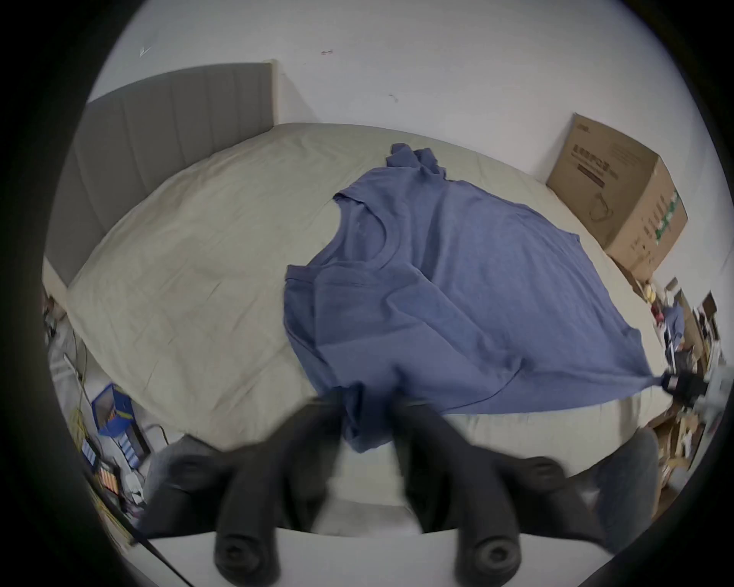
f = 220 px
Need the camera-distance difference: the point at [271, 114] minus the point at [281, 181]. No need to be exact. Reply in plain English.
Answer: The difference in camera distance, the point at [271, 114] minus the point at [281, 181], is 39 centimetres.
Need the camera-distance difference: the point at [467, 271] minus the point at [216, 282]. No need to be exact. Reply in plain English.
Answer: The difference in camera distance, the point at [467, 271] minus the point at [216, 282], is 5 centimetres.
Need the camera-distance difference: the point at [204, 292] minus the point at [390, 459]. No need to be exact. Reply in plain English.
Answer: The difference in camera distance, the point at [204, 292] minus the point at [390, 459], is 7 centimetres.
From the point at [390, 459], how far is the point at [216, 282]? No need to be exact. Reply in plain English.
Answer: The point at [390, 459] and the point at [216, 282] sit about 23 centimetres from each other.
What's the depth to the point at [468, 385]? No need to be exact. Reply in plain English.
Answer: The point at [468, 385] appears at a camera distance of 15 centimetres.
